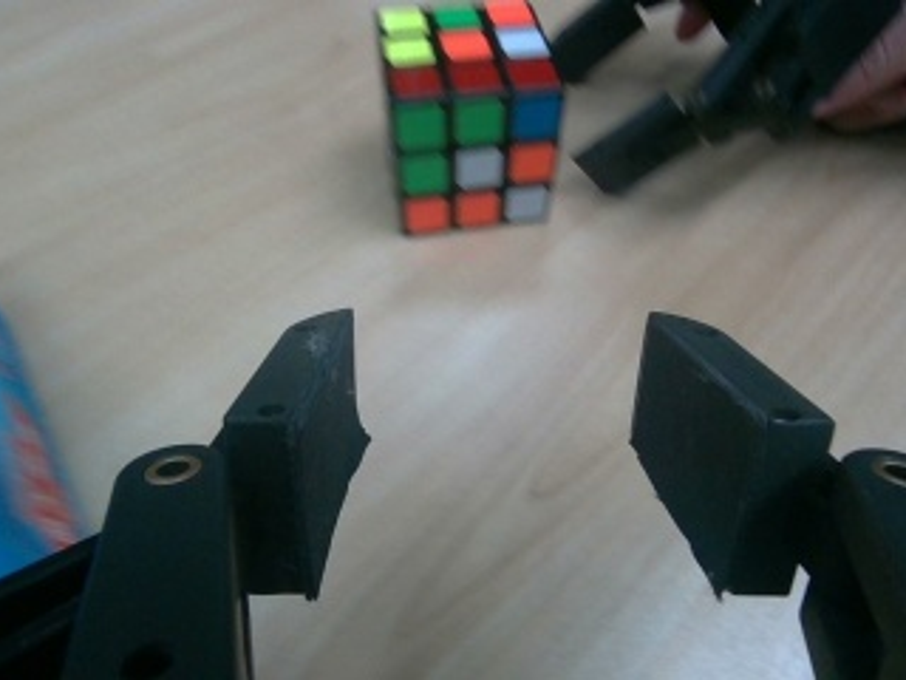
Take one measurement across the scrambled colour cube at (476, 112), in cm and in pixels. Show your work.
Physical span ≈ 5.5 cm
Edges: (387, 122), (562, 104)
Apparent span = √((562 − 387)² + (122 − 104)²) = 176 px
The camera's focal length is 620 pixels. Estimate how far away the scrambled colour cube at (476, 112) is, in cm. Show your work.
Depth = focal length × physical span ÷ apparent span = 620 × 5.5 ÷ 176 = 19.4 cm
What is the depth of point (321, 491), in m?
0.083
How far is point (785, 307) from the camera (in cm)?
20.9
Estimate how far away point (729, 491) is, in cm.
7.7
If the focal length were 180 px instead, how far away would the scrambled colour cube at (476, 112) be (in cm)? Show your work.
Depth = focal length × physical span ÷ apparent span = 180 × 5.5 ÷ 176 = 5.6 cm
